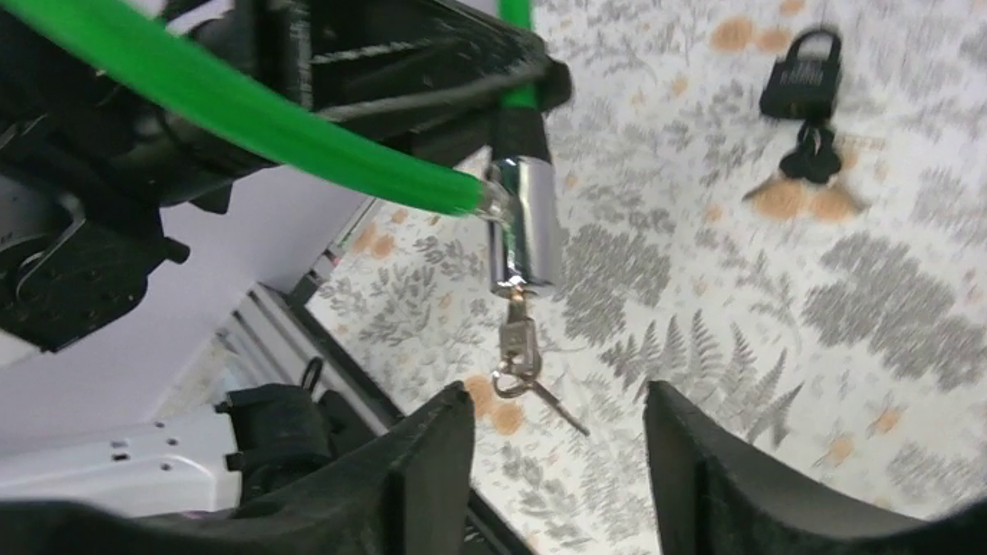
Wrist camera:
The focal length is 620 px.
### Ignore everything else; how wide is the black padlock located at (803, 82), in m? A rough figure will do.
around 0.05 meters

